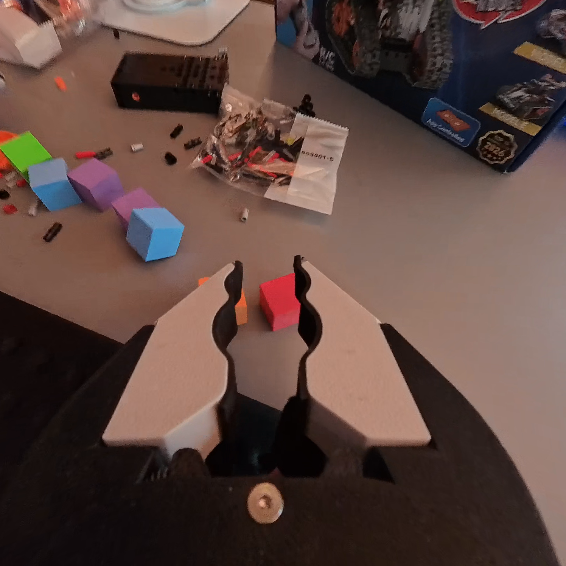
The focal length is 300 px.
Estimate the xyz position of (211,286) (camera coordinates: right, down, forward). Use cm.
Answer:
(-2.7, 0.1, 11.0)

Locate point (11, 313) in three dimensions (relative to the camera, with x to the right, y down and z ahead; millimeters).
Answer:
(-163, 18, 173)

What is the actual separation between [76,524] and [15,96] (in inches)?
16.33

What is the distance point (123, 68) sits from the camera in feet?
0.97

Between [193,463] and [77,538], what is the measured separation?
0.02 meters

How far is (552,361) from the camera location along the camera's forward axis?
0.670 ft

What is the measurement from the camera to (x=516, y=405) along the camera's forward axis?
7.40 inches

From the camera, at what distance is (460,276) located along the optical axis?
233 mm

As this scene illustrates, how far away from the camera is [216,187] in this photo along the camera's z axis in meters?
0.26

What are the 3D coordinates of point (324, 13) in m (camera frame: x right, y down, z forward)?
(0.041, -0.274, 0.323)

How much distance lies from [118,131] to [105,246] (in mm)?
134

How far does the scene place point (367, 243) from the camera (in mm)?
242

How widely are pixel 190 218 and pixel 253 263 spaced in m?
0.07

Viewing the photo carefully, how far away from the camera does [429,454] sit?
0.06 meters

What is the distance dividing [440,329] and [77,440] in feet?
0.69

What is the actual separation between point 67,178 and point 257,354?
19.2 cm

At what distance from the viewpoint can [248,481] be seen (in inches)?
2.01

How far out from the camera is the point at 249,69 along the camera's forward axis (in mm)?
355
